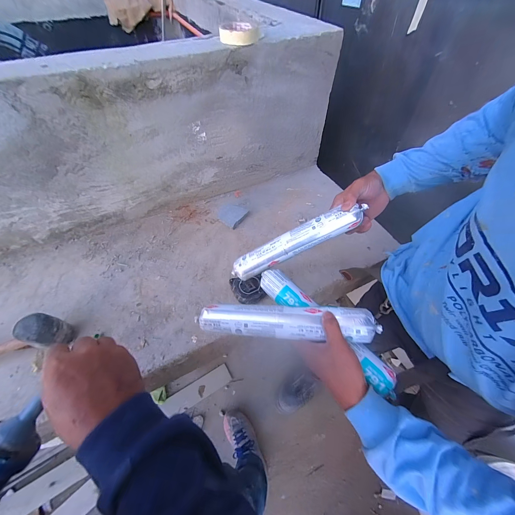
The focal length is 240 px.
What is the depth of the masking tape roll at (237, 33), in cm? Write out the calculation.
Edge pixels: (218, 33), (260, 33)
Physical size: about 9.6 cm
Size in the image = 260 - 218 = 42 px
Distance from the camera = focal length * physical size / size in the image = 240 * 9.6 / 42 = 54.9 cm
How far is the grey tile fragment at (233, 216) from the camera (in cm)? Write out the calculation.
Edge pixels: (242, 206), (226, 226)
Physical size: about 8.3 cm
Size in the image = sqrt((242 - 226)^2 + (226 - 206)^2) = 26 px
Distance from the camera = focal length * physical size / size in the image = 240 * 8.3 / 26 = 76.6 cm
